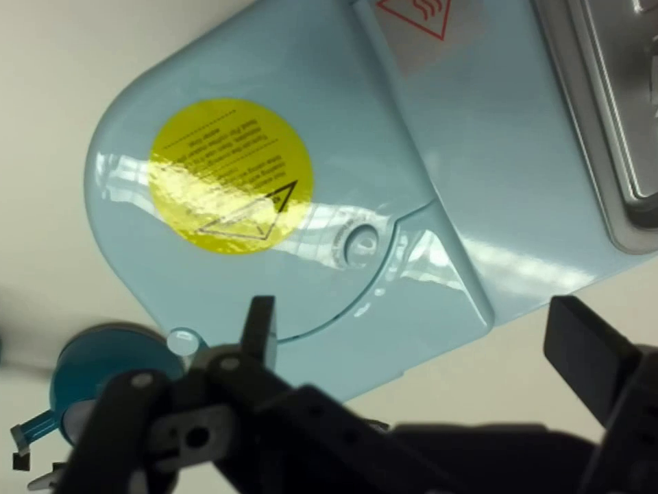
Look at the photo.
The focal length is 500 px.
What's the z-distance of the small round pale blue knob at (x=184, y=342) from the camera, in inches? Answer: 9.0
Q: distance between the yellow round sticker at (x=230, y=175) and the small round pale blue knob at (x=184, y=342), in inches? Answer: 3.3
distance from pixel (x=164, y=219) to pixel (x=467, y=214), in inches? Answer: 5.0
